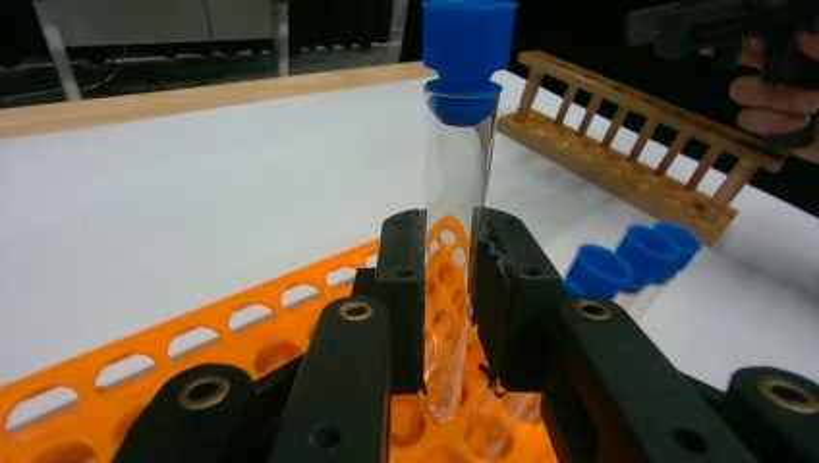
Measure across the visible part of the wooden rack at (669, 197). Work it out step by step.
Real size ≈ 21.6 cm
Opposite edges: (527, 83), (737, 194)
Size in the image = √((737 - 527)² + (194 - 83)²) = 238 px
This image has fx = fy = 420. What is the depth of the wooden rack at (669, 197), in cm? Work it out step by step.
Distance = focal length × real size / size in the image = 420 × 21.6 / 238 = 38.1 cm
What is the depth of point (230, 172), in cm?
32.6
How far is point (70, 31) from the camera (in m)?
1.323
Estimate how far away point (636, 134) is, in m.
0.539
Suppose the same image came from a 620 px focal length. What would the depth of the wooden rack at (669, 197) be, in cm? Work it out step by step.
Distance = focal length × real size / size in the image = 620 × 21.6 / 238 = 56.3 cm
